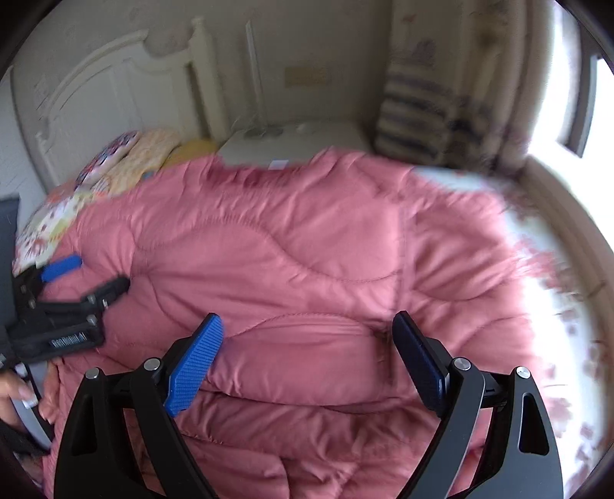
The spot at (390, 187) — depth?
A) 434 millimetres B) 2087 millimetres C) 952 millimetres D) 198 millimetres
D
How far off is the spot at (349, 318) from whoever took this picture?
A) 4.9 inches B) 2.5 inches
A
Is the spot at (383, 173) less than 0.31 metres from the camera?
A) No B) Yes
B
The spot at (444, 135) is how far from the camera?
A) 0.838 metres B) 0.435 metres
B
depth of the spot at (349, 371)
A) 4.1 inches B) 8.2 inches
A
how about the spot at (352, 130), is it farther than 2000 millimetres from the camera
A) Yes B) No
B
